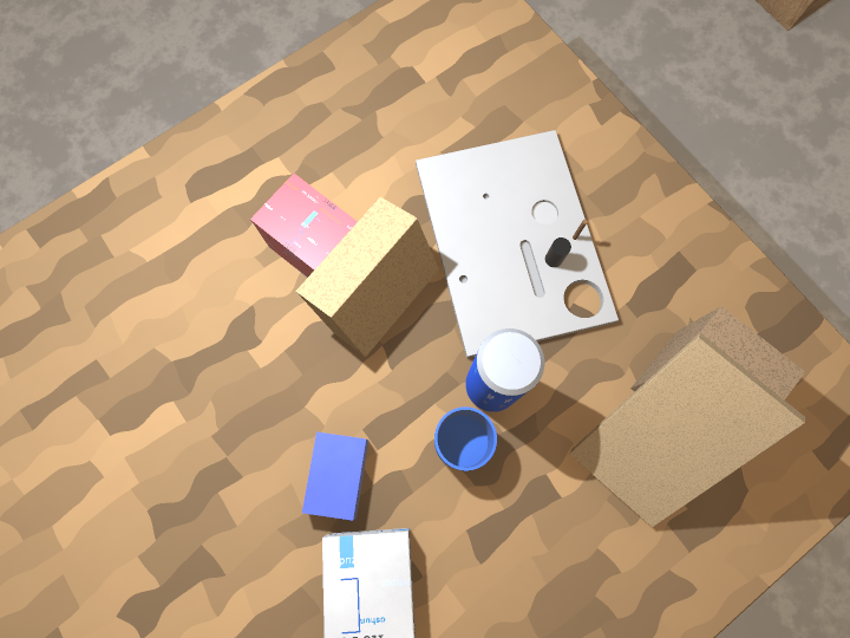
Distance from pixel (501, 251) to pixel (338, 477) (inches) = 11
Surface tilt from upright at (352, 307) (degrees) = 18
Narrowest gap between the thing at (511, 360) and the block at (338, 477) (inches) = 4
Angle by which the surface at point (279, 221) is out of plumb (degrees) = 90
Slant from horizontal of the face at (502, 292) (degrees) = 0
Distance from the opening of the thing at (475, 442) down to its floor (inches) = 2
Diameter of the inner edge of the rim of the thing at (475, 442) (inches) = 2
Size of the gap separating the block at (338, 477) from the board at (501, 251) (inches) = 5
